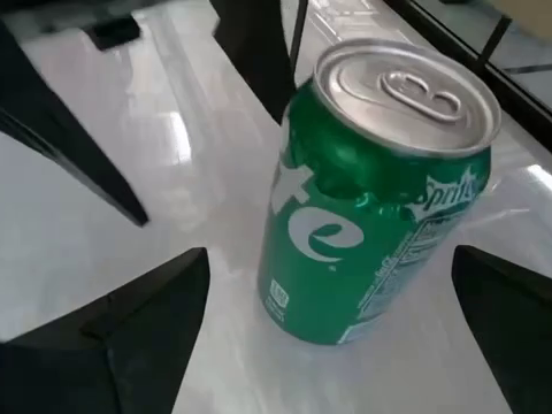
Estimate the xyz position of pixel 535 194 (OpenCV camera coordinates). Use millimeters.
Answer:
(195, -9, 264)

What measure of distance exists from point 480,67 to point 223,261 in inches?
12.43

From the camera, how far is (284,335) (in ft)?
0.590

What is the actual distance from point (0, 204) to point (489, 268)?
23.7 centimetres

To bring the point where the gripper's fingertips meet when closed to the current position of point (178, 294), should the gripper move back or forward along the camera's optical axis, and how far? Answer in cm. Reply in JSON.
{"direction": "back", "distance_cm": 2.4}

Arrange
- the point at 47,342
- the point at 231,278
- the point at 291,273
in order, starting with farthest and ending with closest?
the point at 231,278, the point at 291,273, the point at 47,342

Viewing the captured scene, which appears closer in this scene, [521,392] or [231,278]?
[521,392]

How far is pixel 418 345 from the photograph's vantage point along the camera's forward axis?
184 mm

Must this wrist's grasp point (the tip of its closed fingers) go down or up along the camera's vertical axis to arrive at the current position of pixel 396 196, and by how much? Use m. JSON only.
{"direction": "up", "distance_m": 0.021}

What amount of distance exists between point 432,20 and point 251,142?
28.0 cm

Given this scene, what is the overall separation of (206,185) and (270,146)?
0.190 ft

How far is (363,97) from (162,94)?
8.79 inches

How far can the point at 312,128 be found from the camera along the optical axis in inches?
4.13

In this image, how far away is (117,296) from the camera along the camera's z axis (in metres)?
0.075

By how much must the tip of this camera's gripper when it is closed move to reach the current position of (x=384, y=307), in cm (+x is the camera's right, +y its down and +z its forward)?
(2.7, 2.3, 4.0)

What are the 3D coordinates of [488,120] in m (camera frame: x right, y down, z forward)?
(0.062, -0.025, 0.103)

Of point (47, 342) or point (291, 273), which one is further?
point (291, 273)

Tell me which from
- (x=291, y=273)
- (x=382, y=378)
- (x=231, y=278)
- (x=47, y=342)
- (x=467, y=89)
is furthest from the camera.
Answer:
(x=231, y=278)

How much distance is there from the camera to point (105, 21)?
15.1 cm

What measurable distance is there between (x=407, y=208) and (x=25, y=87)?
0.403ft

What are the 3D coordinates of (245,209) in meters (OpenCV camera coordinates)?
(-0.018, 0.002, 0.226)

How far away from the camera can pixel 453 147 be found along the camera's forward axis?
9.6cm

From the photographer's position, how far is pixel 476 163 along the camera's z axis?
0.099m

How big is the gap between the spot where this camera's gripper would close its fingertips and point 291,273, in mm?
35

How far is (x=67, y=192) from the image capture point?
220 millimetres

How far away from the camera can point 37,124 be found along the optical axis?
124 mm
